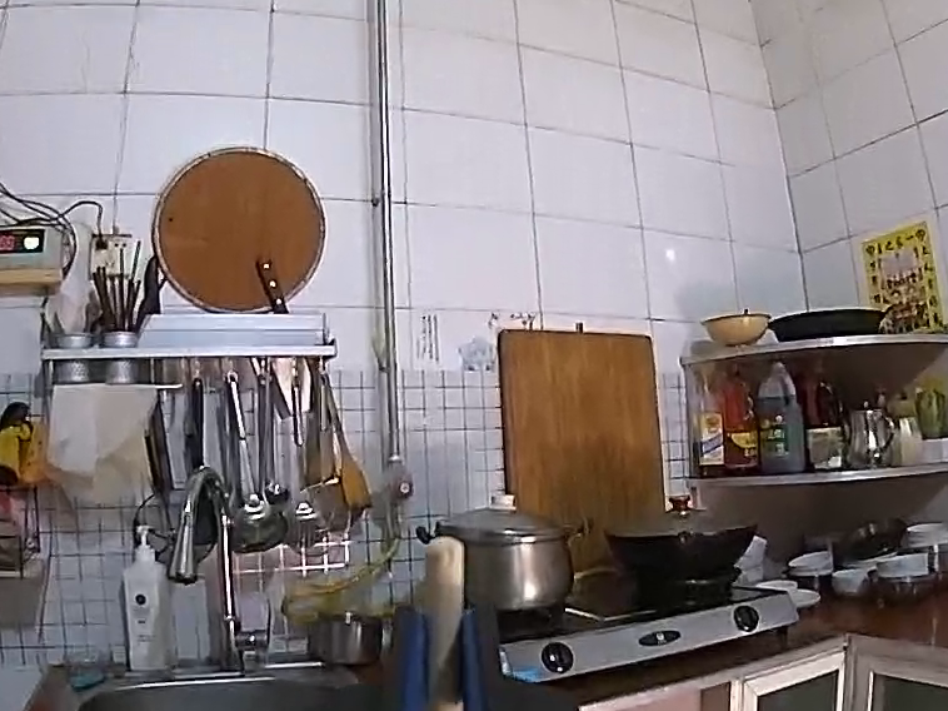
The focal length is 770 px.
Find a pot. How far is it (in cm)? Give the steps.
Position in the image: (514, 553)
Endpoints: (483, 509), (528, 610)
Span in pixels = √((528 − 483)² + (610 − 509)²) = 111 px
Real span ≈ 19.6 cm
Depth = focal length × real span ÷ span in pixels = 770 × 19.6 ÷ 111 = 136.0 cm
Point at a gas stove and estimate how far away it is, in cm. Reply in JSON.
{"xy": [612, 627], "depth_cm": 128.5}
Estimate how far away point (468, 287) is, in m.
1.773
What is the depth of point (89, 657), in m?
1.414
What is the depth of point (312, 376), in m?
1.584
